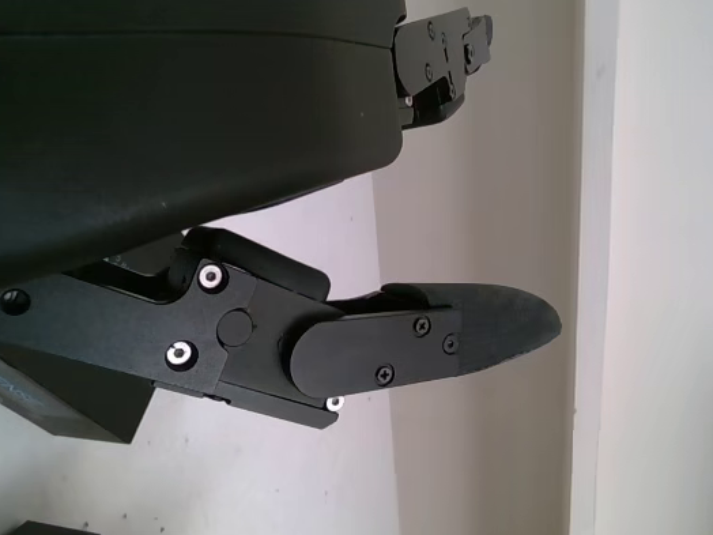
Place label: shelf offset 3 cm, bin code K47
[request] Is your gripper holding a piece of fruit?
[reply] No, it isn't.
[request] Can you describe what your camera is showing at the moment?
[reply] A black mechanical gripper finger with several screws and a dark, tapered tip reaches across the middle of the view, with a large black housing above it. Part of another finger shows near the top, and a dark, box-like object is at the lower left. Behind them are plain white and beige areas, with a pale vertical strip towards the right.
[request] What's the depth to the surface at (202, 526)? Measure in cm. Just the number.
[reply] 26.8
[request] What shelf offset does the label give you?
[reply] The label gives a shelf offset of 3 cm.
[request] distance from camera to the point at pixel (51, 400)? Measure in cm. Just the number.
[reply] 16.5
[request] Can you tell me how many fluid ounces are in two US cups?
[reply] Two US cups hold 16 US fluid ounces.
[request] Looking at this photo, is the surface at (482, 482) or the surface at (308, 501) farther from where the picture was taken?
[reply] surface at (482, 482)
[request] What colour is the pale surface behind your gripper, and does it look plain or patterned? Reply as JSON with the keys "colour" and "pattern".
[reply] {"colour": "white", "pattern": "plain"}
